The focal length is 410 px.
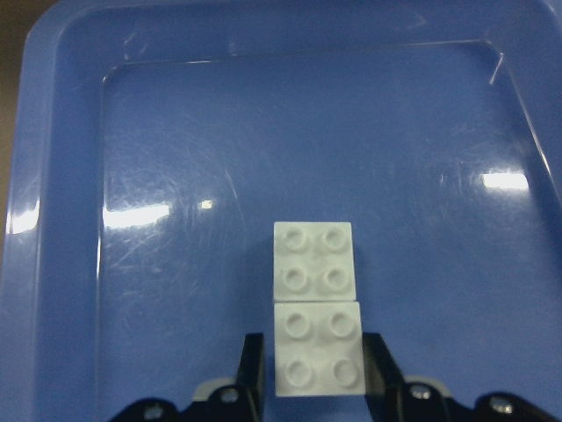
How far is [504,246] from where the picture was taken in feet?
0.61

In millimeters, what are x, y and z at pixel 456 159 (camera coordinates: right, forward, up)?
(85, 202, 24)

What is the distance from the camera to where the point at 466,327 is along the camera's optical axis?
174 millimetres

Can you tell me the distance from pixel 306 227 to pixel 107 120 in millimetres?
115

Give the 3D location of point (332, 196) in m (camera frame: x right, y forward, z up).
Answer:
(0.022, 0.193, 0.006)

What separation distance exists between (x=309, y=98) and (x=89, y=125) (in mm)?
110

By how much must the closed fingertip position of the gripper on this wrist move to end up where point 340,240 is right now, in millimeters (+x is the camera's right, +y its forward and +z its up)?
(11, 4, 47)

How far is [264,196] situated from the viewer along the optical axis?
0.626ft

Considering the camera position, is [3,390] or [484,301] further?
[484,301]

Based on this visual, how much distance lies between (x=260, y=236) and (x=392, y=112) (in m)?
0.10

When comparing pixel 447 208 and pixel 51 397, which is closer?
pixel 51 397

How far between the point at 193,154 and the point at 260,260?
2.44 inches

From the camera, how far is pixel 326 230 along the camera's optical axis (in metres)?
0.17

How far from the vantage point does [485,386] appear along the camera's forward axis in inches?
6.53

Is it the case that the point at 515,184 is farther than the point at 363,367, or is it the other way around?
the point at 515,184

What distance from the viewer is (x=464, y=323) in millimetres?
174

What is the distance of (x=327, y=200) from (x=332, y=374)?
79 millimetres

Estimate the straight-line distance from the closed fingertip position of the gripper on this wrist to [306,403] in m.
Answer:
0.02

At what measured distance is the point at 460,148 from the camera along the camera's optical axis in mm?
205

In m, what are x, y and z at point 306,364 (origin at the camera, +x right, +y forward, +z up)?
(0.007, 0.143, -0.055)

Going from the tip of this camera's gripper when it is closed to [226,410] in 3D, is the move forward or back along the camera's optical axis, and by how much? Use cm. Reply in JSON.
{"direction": "back", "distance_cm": 5.4}

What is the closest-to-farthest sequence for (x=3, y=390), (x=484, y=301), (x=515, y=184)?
1. (x=3, y=390)
2. (x=484, y=301)
3. (x=515, y=184)

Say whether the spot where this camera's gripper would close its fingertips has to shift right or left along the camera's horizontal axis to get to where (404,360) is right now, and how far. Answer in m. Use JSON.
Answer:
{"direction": "right", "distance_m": 0.038}

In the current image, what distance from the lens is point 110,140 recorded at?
7.78 inches

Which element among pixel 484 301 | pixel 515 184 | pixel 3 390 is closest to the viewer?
pixel 3 390

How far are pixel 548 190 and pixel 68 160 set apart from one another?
0.23m

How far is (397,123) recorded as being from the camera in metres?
0.21
